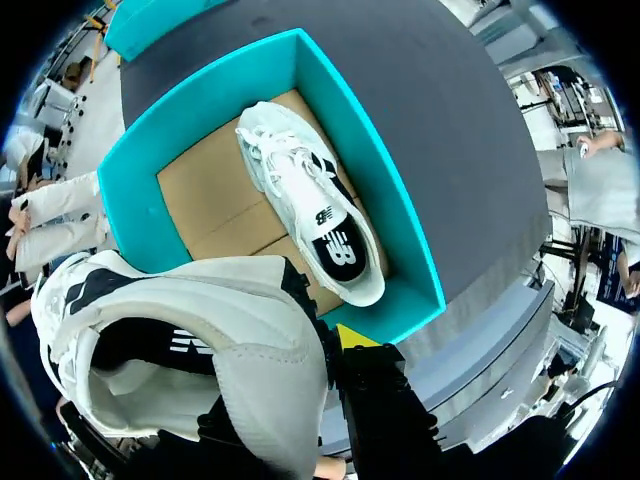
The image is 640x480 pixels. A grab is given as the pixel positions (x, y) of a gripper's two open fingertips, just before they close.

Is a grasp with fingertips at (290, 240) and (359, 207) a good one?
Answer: Yes

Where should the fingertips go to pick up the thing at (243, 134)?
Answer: [[269, 209], [340, 176]]

